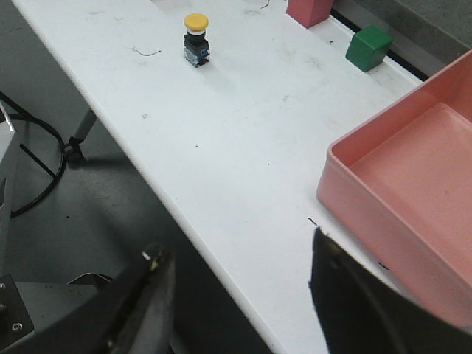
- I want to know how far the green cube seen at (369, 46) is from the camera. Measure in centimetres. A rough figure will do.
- 59 centimetres
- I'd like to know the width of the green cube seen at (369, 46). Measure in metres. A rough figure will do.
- 0.07 metres
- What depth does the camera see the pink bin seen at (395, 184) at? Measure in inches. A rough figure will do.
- 20 inches
